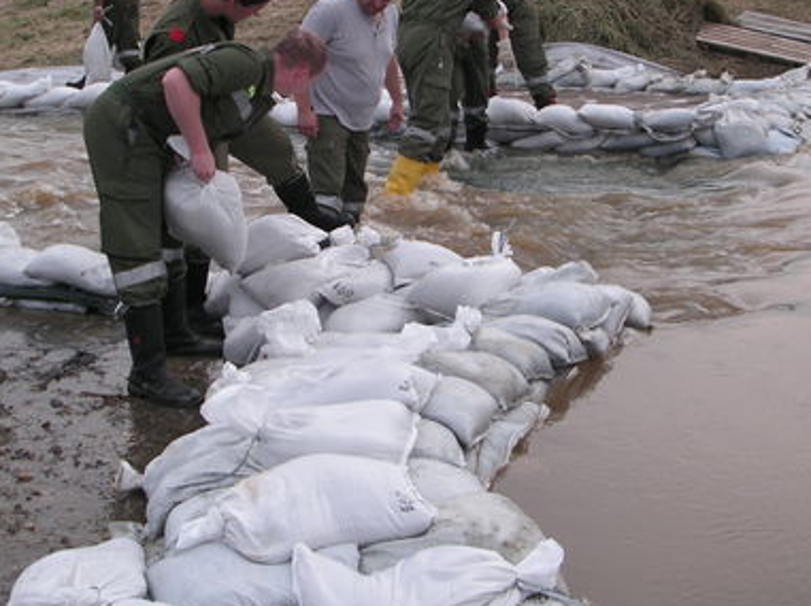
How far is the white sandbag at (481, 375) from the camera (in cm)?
345.1
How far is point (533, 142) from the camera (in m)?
7.391
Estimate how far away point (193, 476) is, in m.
2.783
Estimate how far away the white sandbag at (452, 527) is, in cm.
245.7
